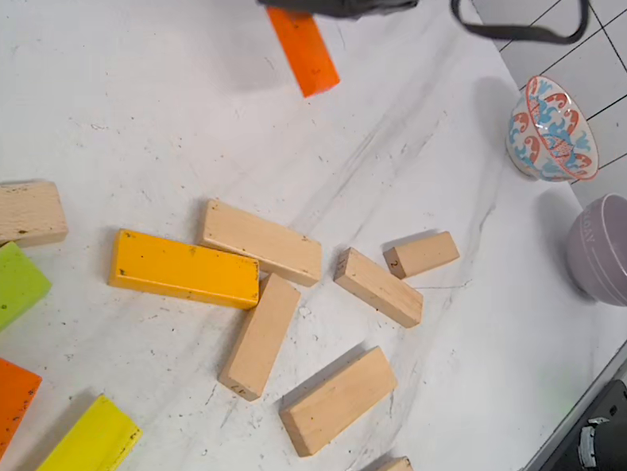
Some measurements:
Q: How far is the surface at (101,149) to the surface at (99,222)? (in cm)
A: Just about 4.7 centimetres.
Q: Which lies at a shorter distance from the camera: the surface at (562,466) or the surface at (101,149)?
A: Going with the surface at (101,149).
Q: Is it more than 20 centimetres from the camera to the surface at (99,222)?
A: yes
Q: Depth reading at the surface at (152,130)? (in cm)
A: It's 35.5 centimetres away.
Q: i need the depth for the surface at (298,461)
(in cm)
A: I'd say 32.7 centimetres.
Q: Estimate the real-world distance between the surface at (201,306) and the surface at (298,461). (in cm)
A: They're about 10.8 centimetres apart.
